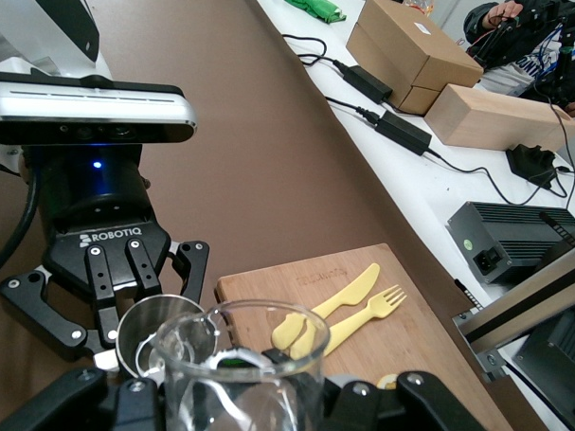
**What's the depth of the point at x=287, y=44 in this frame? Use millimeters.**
Depth: 860 mm.

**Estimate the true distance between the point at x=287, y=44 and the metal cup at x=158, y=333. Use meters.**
My estimate is 0.856 m.

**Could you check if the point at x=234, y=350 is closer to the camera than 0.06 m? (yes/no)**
no

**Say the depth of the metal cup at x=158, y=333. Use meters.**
Approximately 0.126 m.

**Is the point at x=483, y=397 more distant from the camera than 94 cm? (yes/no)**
no

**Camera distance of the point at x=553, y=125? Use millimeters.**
Looks like 848 mm.

